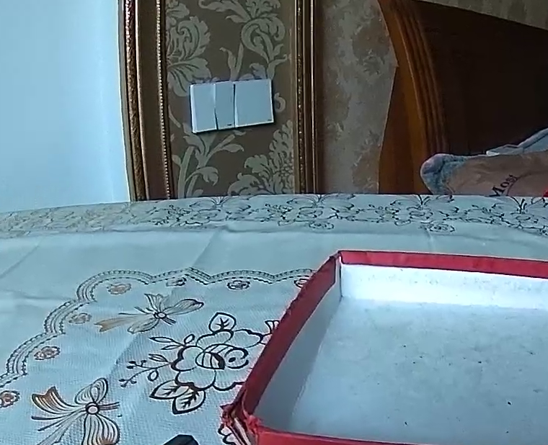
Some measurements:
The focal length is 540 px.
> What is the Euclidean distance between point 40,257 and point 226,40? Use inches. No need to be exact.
24 inches
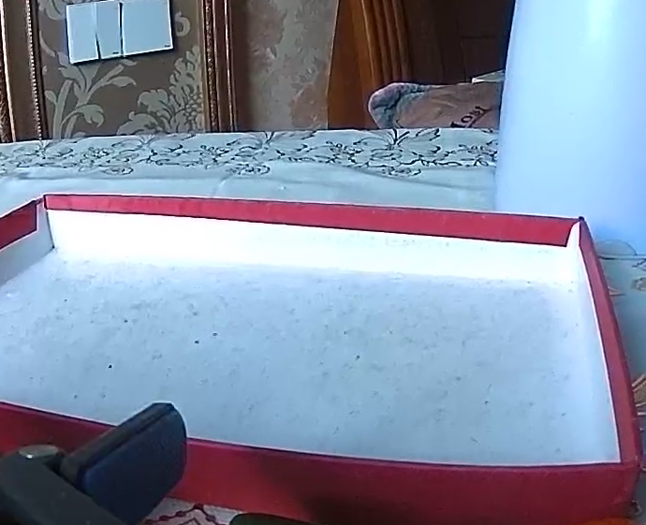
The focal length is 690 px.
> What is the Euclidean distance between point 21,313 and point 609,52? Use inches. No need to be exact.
14 inches
